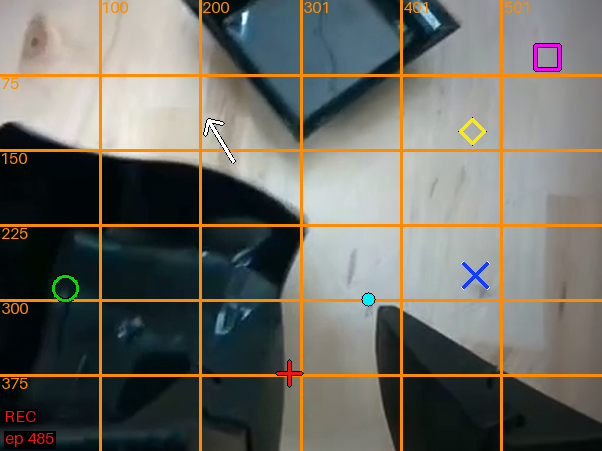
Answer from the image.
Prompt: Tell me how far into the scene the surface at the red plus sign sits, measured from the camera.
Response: 147 millimetres

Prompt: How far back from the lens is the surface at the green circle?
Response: 138 millimetres

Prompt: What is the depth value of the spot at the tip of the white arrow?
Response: 162 millimetres

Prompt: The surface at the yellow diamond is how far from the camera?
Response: 162 millimetres

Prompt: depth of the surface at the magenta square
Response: 167 millimetres

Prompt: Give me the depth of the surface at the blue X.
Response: 152 millimetres

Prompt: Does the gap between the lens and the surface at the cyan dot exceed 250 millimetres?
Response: No

